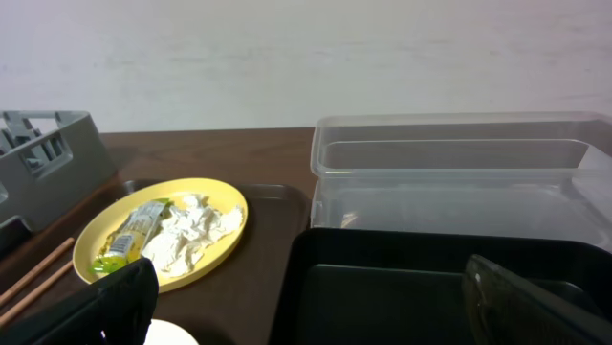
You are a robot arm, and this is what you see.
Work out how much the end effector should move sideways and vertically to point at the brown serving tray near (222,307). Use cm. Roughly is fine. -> Left by 7 cm, then down by 16 cm
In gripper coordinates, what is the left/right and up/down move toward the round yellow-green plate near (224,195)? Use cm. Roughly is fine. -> Left by 10 cm, then down by 12 cm
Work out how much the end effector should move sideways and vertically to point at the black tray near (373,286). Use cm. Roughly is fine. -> Right by 6 cm, then down by 15 cm
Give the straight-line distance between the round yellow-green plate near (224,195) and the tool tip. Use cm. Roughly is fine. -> 32 cm
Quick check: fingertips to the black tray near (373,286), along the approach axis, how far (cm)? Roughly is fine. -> 15 cm
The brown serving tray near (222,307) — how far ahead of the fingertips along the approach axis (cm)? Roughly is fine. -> 13 cm
